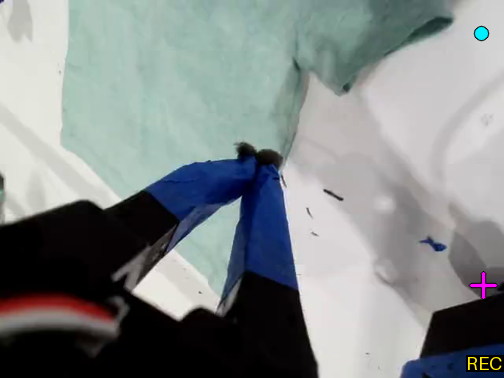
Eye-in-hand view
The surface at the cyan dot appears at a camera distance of 20.8 centimeters.
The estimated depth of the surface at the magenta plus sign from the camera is 24.6 centimeters.
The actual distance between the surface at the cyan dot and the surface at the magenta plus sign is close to 15.2 centimeters.
